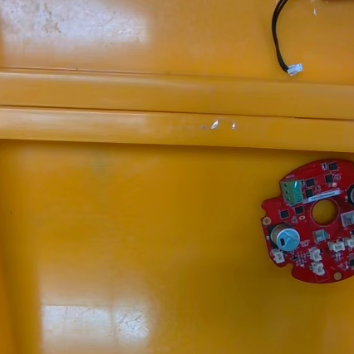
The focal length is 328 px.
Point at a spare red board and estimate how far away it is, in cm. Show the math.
Location: (324, 220)
Edge pixels: (322, 160), (322, 282)
Span in the image = 282 - 160 = 122 px
Actual span ≈ 9.0 cm
Distance = focal length * actual span / span in the image = 328 * 9.0 / 122 = 24.2 cm
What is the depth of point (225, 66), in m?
0.207
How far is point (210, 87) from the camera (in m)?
0.151
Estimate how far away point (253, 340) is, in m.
0.278
